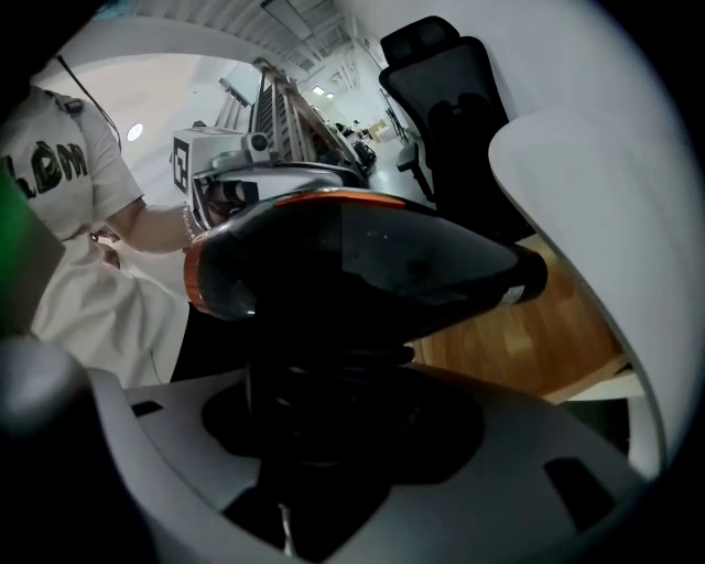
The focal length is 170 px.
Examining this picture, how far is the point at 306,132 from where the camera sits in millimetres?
1504

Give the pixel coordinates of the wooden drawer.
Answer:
(529, 331)

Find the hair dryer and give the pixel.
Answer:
(365, 264)

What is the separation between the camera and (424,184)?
2.108 feet

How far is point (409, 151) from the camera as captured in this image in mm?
547

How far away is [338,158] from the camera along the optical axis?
5.360 ft

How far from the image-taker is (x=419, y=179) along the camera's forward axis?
0.620 metres
